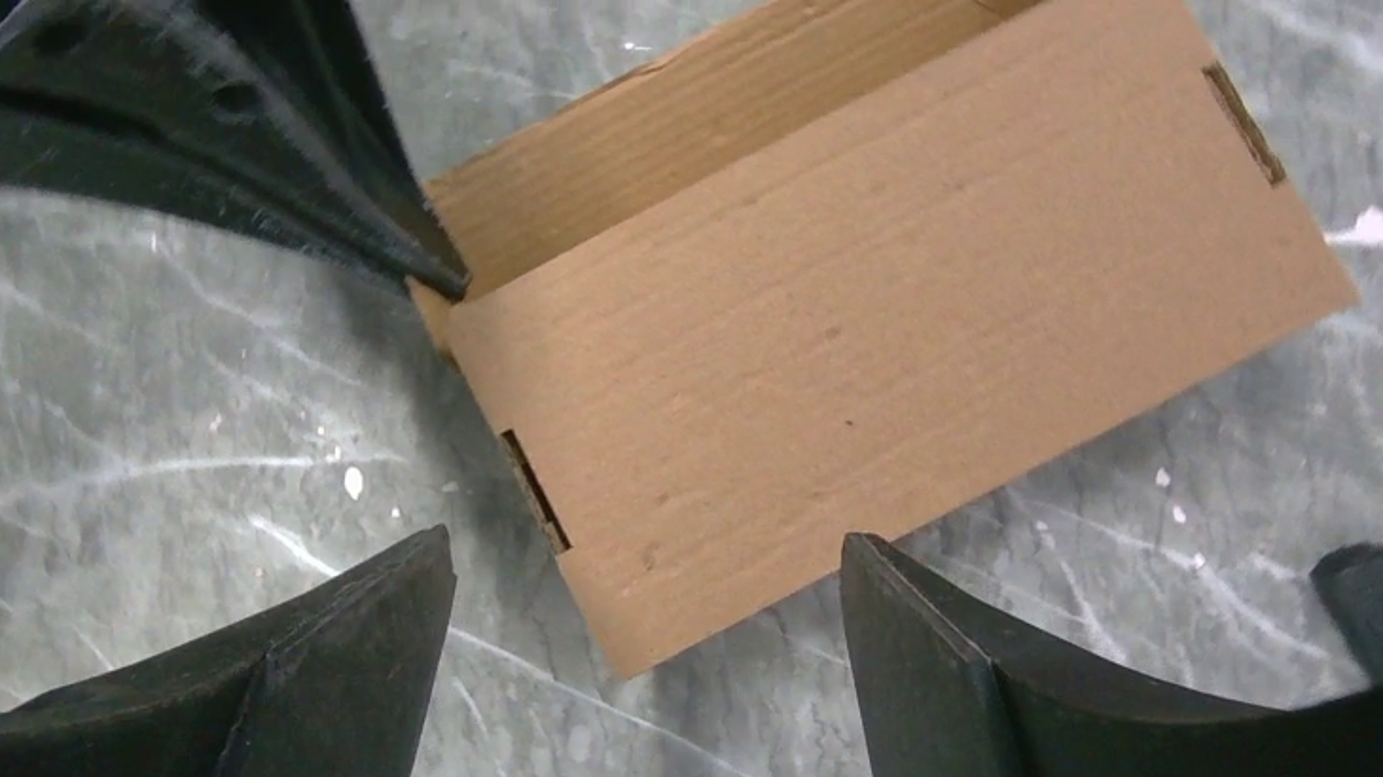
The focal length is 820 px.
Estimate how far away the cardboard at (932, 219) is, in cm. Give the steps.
Physical size ≈ 18.1 cm
Endpoints: (505, 441), (1221, 69)
Size in the image = sqrt((1221 - 505)^2 + (441 - 69)^2) = 807 px
Depth = focal length * physical size / size in the image = 820 * 18.1 / 807 = 18.4 cm
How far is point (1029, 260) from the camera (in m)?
0.180
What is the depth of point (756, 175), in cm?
18.4
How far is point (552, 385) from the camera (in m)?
0.183
